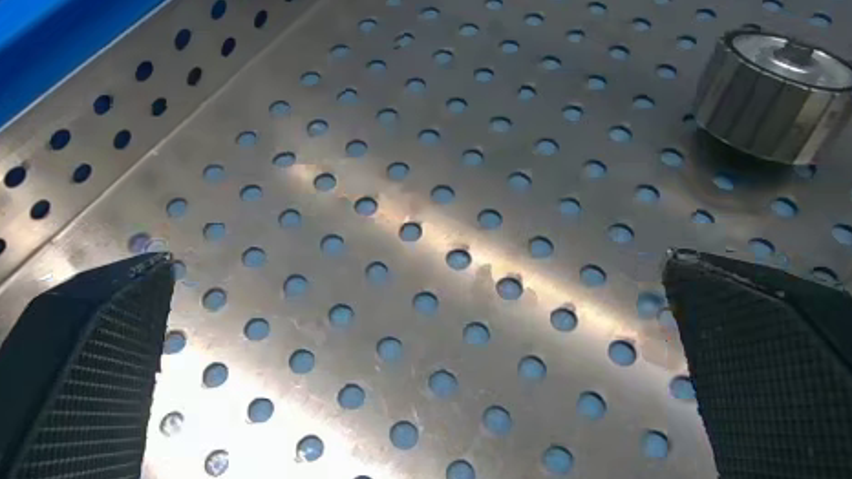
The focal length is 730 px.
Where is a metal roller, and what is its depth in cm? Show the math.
Position in the image: (774, 97)
Edges: (750, 154), (802, 42)
Size in pixels = sqrt((802 - 750)^2 + (154 - 42)^2) = 123 px
True size: about 3.4 cm
Distance = focal length * true size / size in pixels = 730 * 3.4 / 123 = 20.2 cm
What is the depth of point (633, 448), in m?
0.170
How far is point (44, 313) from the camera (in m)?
0.075
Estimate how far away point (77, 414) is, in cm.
6.8
